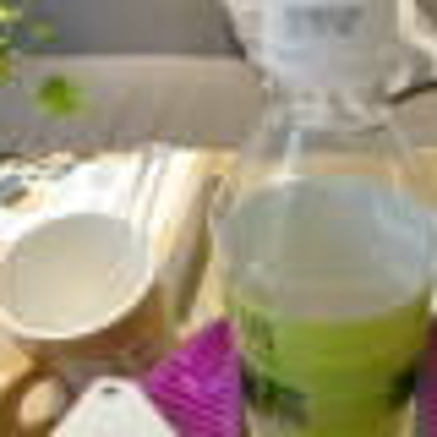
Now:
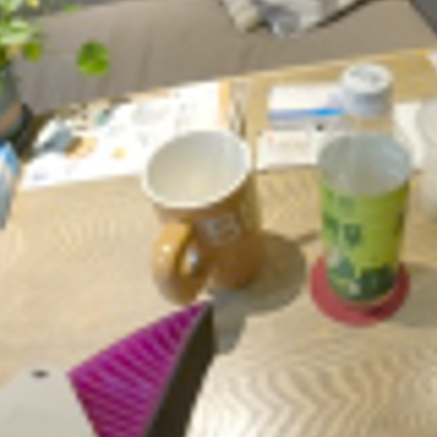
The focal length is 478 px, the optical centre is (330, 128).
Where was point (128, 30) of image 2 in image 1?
[151, 86]
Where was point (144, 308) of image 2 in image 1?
hidden
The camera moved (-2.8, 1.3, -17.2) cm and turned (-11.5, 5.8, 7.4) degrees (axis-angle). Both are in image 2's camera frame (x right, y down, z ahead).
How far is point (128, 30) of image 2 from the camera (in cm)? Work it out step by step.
Match in image 1: (151, 86)
Lens distortion: too large to triangulate
Estimated depth ≈ 125.6 cm
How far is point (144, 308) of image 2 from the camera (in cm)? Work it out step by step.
Match in image 1: hidden, so can't triangulate
Estimated depth ≈ 39.5 cm
